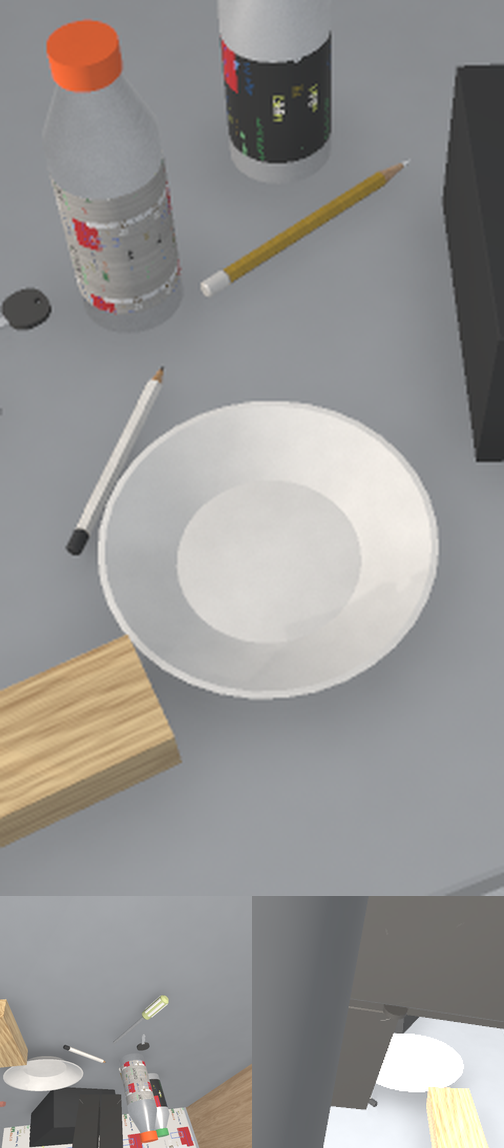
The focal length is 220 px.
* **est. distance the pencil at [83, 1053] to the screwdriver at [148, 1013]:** 15.1 centimeters
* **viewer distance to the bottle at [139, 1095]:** 40.1 centimeters
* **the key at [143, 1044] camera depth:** 42.0 centimeters
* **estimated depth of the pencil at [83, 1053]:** 40.2 centimeters
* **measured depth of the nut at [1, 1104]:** 52.6 centimeters
